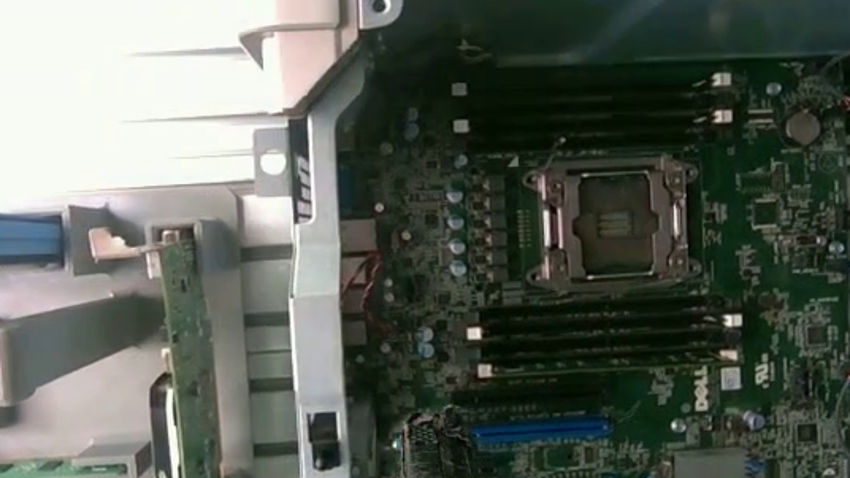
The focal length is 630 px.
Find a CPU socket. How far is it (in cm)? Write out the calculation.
Pixel: (616, 212)
Endpoints: (543, 227), (685, 223)
Apparent span = √((685 − 543)² + (227 − 223)²) = 142 px
True span ≈ 8.3 cm
Depth = focal length × true span / apparent span = 630 × 8.3 / 142 = 36.8 cm
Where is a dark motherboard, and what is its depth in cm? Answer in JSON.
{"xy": [597, 264], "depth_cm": 35.8}
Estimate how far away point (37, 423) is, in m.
0.368
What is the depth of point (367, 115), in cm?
35.2
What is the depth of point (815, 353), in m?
0.369
